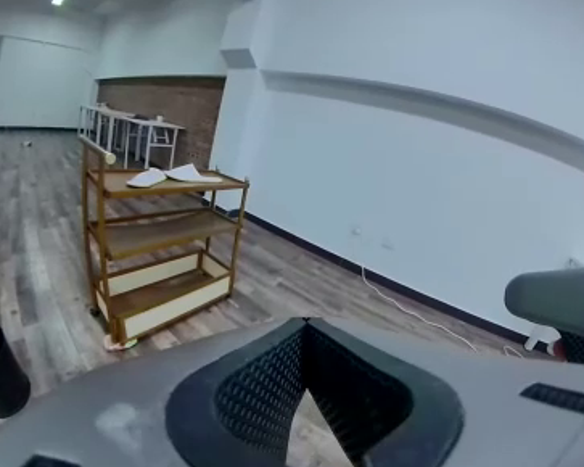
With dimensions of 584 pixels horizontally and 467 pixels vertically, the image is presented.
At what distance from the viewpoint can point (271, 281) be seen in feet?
5.443

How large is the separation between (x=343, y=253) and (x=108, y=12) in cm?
706.3

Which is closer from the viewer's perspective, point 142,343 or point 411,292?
point 142,343

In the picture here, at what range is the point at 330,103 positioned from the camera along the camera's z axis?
1.819 m

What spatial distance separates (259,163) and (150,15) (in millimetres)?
3686

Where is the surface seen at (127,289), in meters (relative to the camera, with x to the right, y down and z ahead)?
(-0.826, 0.298, 1.118)

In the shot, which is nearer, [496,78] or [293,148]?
[496,78]

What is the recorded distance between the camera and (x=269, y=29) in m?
1.771

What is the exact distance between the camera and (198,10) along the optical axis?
2.286 metres

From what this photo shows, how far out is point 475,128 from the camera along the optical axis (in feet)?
4.299

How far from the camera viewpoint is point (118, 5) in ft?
10.741

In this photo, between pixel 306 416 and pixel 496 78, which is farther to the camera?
pixel 496 78

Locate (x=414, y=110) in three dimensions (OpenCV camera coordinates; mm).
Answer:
(881, -869, 1499)

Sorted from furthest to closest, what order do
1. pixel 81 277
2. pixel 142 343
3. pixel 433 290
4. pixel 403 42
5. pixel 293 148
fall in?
pixel 293 148
pixel 433 290
pixel 403 42
pixel 81 277
pixel 142 343

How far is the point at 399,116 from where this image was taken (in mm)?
1565

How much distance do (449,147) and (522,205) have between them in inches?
25.27

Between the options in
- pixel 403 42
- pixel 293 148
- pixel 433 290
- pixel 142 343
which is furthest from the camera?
pixel 293 148

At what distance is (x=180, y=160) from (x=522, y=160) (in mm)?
3586

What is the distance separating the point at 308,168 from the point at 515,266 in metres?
1.781

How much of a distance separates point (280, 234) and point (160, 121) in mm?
2445

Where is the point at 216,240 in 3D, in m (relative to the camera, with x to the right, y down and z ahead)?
(-0.622, 0.066, 1.987)

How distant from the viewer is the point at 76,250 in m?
1.327

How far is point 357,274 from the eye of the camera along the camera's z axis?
199.7 cm
